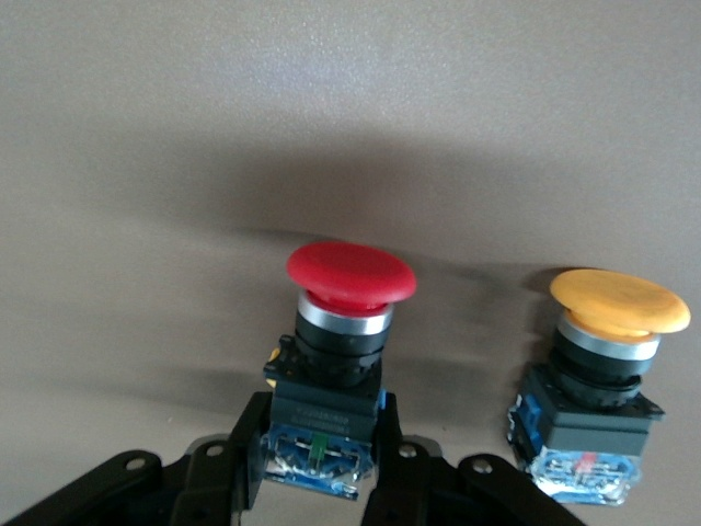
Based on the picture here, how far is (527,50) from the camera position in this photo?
5.14 inches

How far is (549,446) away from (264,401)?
0.325 ft

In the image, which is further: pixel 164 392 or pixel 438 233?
pixel 164 392

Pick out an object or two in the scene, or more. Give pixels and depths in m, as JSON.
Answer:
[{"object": "orange cap", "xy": [617, 301], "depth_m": 0.131}, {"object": "red-capped button", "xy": [348, 272], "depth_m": 0.122}]

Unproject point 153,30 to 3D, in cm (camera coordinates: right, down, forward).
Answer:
(-6.2, -7.3, 13.0)

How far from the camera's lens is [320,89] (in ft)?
0.443

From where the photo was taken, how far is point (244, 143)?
0.141m

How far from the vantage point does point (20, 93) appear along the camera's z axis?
0.449ft

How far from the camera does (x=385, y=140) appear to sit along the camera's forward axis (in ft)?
0.458

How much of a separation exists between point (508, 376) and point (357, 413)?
0.240ft

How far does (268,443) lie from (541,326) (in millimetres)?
107

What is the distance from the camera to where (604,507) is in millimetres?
187

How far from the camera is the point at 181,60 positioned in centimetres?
13.3

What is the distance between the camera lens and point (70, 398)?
173mm

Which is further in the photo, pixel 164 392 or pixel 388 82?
pixel 164 392

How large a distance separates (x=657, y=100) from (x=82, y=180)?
0.193 m

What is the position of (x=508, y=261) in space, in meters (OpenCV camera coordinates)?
(0.056, -0.001, 0.152)

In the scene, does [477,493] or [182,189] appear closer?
[477,493]
